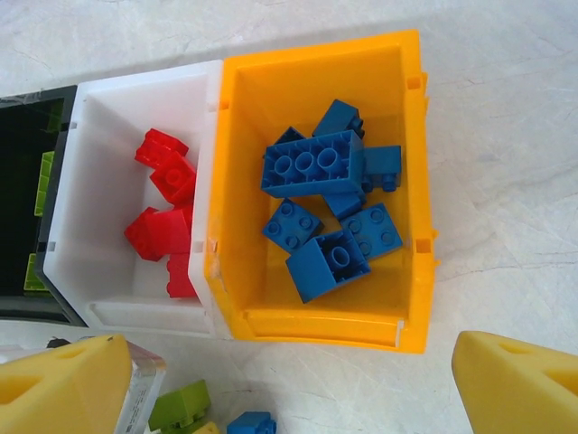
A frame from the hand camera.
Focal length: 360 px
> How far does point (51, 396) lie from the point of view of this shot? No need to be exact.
0.06 m
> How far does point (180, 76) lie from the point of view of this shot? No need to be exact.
0.24 m
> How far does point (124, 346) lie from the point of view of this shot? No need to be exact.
0.09 m
